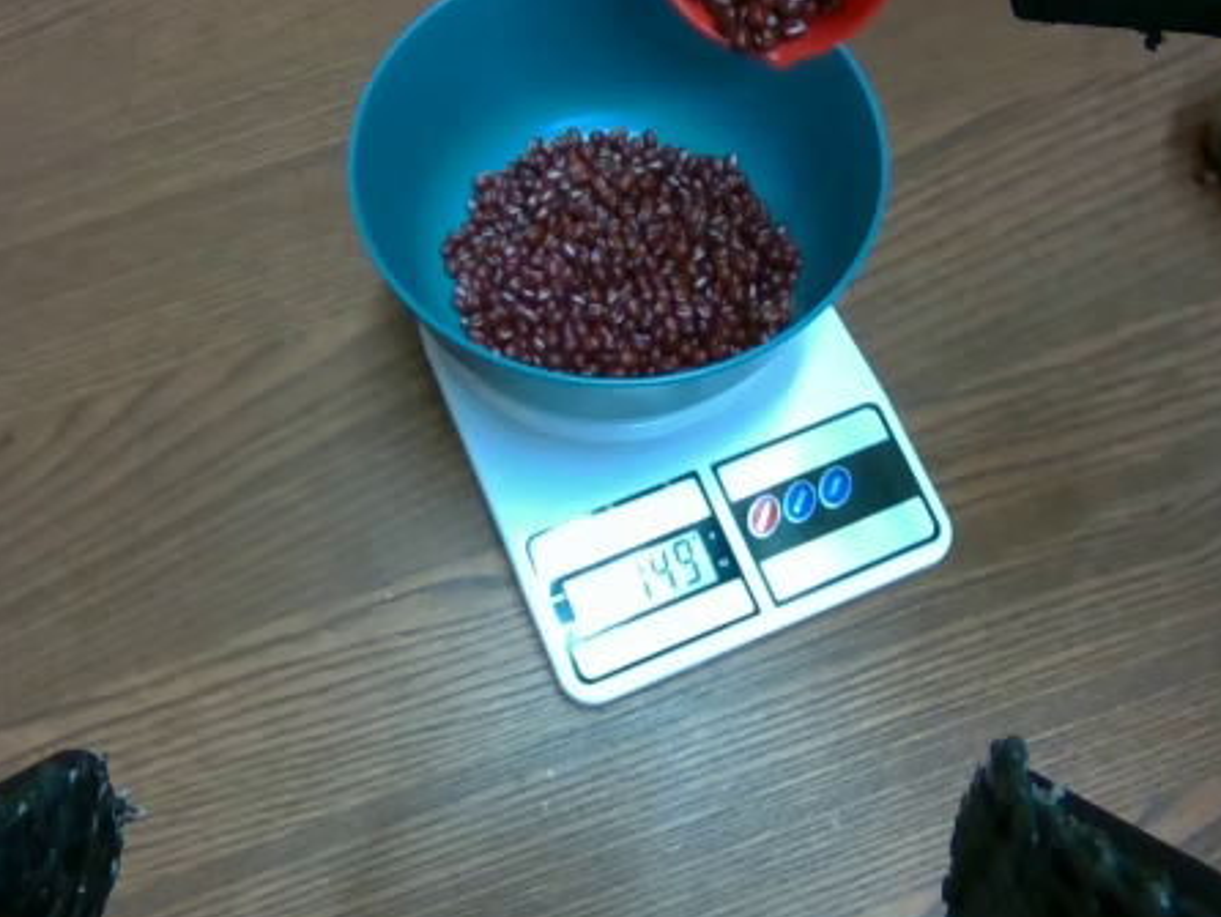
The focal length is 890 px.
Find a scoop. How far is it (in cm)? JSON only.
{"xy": [806, 45], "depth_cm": 21.8}
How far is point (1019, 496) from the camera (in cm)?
33.9
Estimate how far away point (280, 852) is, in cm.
30.3
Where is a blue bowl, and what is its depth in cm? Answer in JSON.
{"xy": [513, 67], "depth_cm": 32.7}
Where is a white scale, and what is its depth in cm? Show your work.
Position in the image: (702, 524)
Opposite edges: (496, 526), (872, 374)
Size in pixels = √((872 − 496)² + (526 − 374)²) = 406 px
Physical size ≈ 15.2 cm
Distance from the camera = focal length × physical size / size in pixels = 890 × 15.2 / 406 = 33.3 cm
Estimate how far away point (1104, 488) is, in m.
0.340
